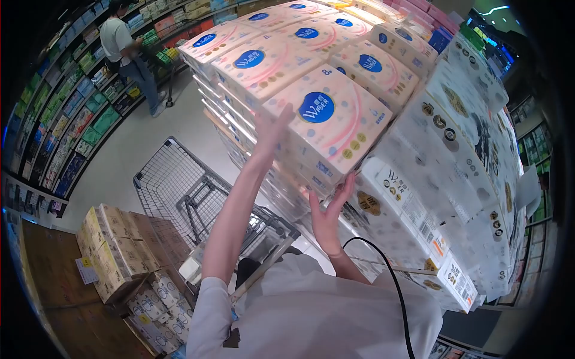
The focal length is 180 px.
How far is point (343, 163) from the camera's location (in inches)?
14.17

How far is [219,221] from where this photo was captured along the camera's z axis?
31.8 cm

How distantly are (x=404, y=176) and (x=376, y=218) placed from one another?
12.8 cm

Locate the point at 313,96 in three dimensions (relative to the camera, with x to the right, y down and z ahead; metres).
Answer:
(0.071, -0.203, 0.401)

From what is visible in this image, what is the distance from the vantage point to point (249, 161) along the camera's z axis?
1.129ft

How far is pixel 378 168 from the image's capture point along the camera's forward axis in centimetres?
37.0

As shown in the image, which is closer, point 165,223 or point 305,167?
point 305,167

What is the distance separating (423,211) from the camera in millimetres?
350

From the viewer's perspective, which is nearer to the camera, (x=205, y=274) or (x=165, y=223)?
(x=205, y=274)

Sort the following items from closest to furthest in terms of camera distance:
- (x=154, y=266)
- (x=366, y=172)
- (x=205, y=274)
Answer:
(x=205, y=274) → (x=366, y=172) → (x=154, y=266)

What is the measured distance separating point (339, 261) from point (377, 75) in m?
0.513

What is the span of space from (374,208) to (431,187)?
151 millimetres

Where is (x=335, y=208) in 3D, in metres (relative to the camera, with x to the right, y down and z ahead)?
(0.112, 0.057, 0.383)

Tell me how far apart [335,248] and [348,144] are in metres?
0.235

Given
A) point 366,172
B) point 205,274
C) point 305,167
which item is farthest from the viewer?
point 305,167

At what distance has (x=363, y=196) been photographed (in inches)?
16.32

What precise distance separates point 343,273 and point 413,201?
24.7cm

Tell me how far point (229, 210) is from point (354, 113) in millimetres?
351

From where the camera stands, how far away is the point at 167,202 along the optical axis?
1015mm

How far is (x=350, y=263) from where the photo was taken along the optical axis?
400 mm

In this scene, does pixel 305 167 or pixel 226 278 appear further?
pixel 305 167

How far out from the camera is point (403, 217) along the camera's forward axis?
34.1cm

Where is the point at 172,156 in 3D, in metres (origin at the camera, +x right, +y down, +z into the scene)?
(-0.672, -0.151, 0.957)
